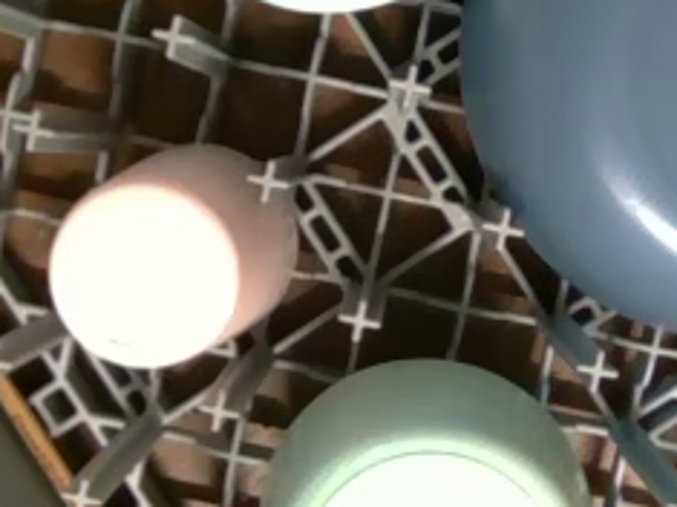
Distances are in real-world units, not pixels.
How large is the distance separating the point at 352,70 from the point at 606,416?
0.169m

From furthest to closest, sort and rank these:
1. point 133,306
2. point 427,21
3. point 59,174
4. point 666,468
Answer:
point 59,174
point 427,21
point 666,468
point 133,306

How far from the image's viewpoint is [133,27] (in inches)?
14.47

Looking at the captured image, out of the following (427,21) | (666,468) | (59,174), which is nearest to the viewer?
(666,468)

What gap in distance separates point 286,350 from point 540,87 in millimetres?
160

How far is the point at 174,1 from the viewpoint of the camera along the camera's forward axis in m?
0.368

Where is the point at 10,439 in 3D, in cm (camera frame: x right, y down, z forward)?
(-12.8, 7.2, 37.8)

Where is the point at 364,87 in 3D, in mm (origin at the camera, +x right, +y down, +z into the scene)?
(10, -64, 359)

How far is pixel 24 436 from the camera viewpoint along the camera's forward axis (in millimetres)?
383

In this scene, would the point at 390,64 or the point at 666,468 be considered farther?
the point at 390,64

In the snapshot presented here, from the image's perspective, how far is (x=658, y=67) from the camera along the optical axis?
10.49 inches

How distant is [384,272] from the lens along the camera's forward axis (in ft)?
1.228

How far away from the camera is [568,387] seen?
37.4 cm

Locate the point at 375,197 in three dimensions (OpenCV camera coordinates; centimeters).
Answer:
(1.5, -2.3, 37.0)

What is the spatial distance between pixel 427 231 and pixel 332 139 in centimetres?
5.2

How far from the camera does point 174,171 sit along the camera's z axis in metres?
0.287

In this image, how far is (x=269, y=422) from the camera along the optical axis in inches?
15.31

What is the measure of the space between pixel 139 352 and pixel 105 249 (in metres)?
0.033

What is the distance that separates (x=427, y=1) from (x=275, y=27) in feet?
0.200

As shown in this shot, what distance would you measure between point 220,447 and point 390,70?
0.165 meters

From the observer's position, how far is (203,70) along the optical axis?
357 mm

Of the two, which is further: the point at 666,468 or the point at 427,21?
the point at 427,21

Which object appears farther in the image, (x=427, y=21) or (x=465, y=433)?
(x=427, y=21)
